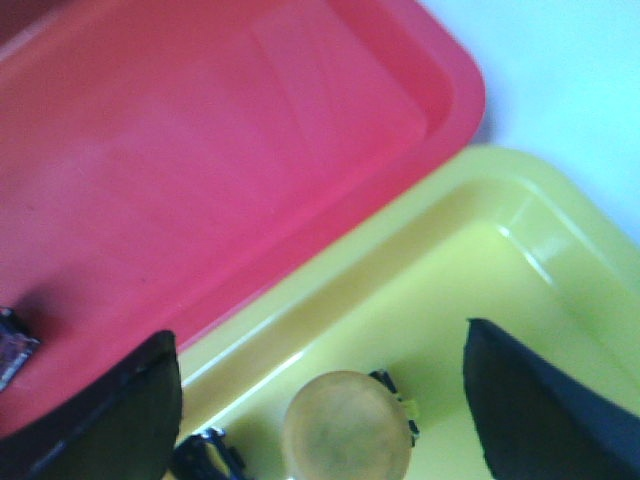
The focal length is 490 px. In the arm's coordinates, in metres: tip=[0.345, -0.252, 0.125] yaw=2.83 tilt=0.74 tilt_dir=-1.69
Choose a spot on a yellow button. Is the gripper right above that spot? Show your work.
Yellow button: at (345, 425)
Where the gripper would land: (351, 376)
Gap right in the image ≈ -0.003 m
Gap up in the image ≈ -0.014 m
Image right, in the arm's axes = (cos(yaw), sin(yaw)) = (cos(2.83), sin(2.83)) = (-0.952, 0.307)
Image up, in the arm's axes = (-sin(yaw), cos(yaw)) = (-0.307, -0.952)
Move = gap right · image right + gap up · image up = -0.003 · (-0.952, 0.307) + (-0.014) · (-0.307, -0.952) = (0.007, 0.012) m
Goal = tip + move = (0.345, -0.252) + (0.007, 0.012) = (0.352, -0.240) m
Distance to move = √(0.007² + 0.012²) = 0.014 m
Lined up (within 0.02 m)? 0.014 < 0.02, so yes
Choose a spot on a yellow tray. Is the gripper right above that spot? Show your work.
Yellow tray: at (520, 251)
Where the gripper would land: (351, 376)
Gap right in the image ≈ 0.069 m
Gap up in the image ≈ 0.057 m
Image right, in the arm's axes = (cos(yaw), sin(yaw)) = (cos(2.83), sin(2.83)) = (-0.952, 0.307)
Image up, in the arm's axes = (-sin(yaw), cos(yaw)) = (-0.307, -0.952)
Move = gap right · image right + gap up · image up = 0.069 · (-0.952, 0.307) + 0.057 · (-0.307, -0.952) = (-0.083, -0.033) m
Goal = tip + move = (0.345, -0.252) + (-0.083, -0.033) = (0.262, -0.285) m
Distance to move = √((-0.083)² + (-0.033)²) = 0.089 m
Lined up (within 0.02 m)? 0.089 ≥ 0.02, so no
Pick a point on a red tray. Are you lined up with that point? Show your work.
Red tray: at (201, 150)
Where the gripper would land: (351, 376)
Gap right in the image ≈ -0.087 m
Gap up in the image ≈ 0.126 m
Image right, in the arm's axes = (cos(yaw), sin(yaw)) = (cos(2.83), sin(2.83)) = (-0.952, 0.307)
Image up, in the arm's axes = (-sin(yaw), cos(yaw)) = (-0.307, -0.952)
Move = gap right · image right + gap up · image up = -0.087 · (-0.952, 0.307) + 0.126 · (-0.307, -0.952) = (0.044, -0.147) m
Goal = tip + move = (0.345, -0.252) + (0.044, -0.147) = (0.389, -0.399) m
Distance to move = √(0.044² + (-0.147)²) = 0.153 m
Lined up (within 0.02 m)? 0.153 ≥ 0.02, so no
